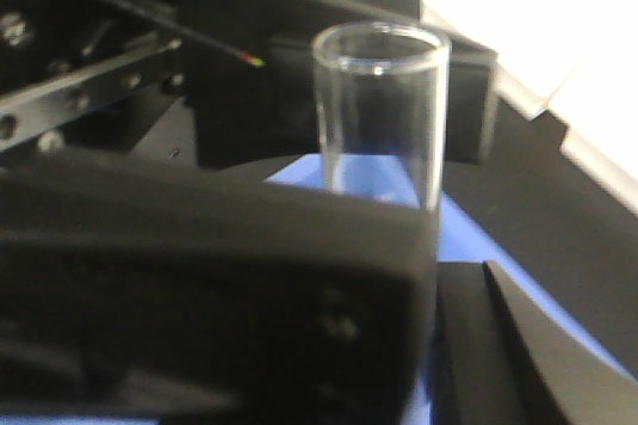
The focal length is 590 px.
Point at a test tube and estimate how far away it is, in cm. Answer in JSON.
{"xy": [379, 71], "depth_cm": 10.4}
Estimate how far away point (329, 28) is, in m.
0.14
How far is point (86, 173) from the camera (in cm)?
6.5
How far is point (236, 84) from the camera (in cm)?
15.2
